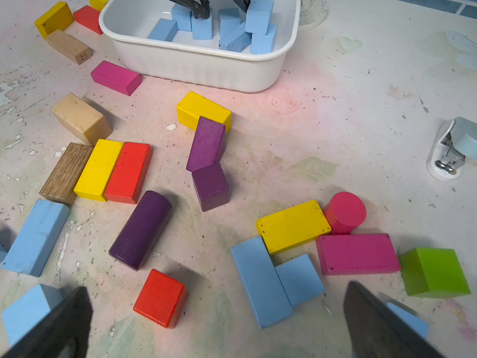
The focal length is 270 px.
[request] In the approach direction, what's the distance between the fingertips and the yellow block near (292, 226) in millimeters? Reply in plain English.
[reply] 120 mm or so.
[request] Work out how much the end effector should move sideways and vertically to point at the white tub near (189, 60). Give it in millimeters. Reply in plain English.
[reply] Correction is 28 mm left and 28 mm up.
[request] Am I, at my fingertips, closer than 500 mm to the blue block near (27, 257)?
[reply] Yes
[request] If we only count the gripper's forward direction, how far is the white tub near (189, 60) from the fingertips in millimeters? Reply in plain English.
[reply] 263 mm along the approach axis.
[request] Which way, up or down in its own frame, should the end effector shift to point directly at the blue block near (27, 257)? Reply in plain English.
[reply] In the tool frame, pointing straight at the blue block near (27, 257) requires the gripper to move down.
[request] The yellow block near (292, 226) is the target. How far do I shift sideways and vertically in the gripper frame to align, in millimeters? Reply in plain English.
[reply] Move the gripper 71 mm right and 81 mm down.
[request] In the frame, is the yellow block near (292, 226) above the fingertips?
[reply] Yes.
